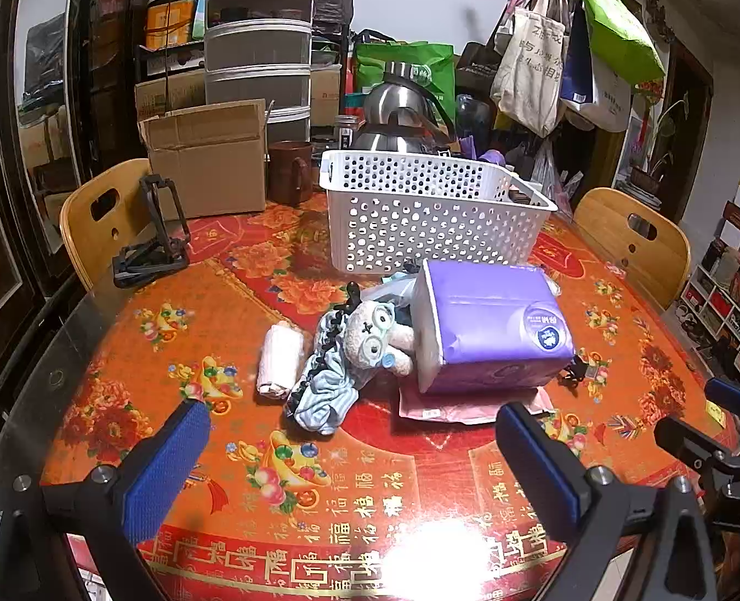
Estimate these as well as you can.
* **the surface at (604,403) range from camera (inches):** 11.5
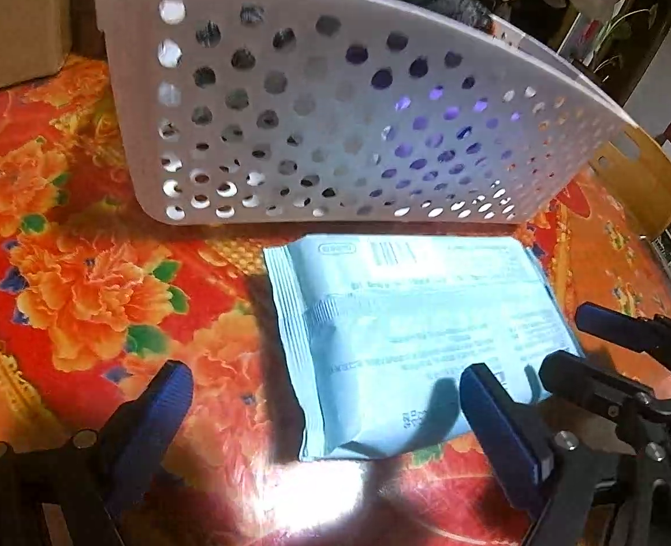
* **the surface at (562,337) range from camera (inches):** 6.0
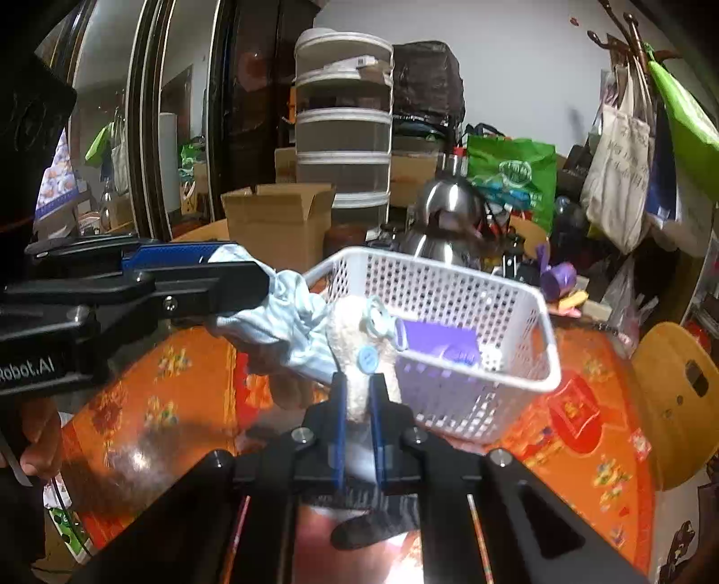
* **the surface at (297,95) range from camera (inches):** 20.4
